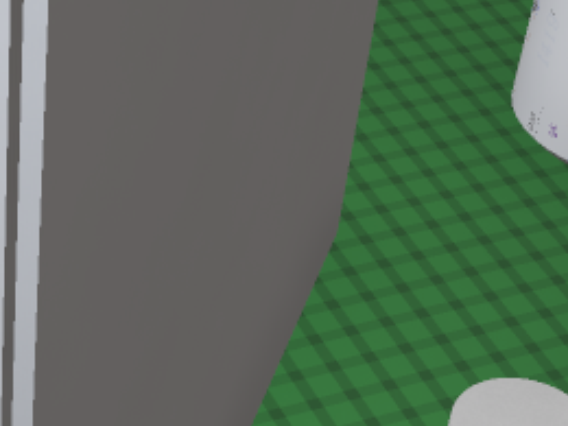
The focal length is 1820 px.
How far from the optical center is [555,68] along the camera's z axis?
62.9cm

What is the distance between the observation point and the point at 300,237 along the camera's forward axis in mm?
525

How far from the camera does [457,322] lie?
578 mm

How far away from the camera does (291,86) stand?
441 millimetres
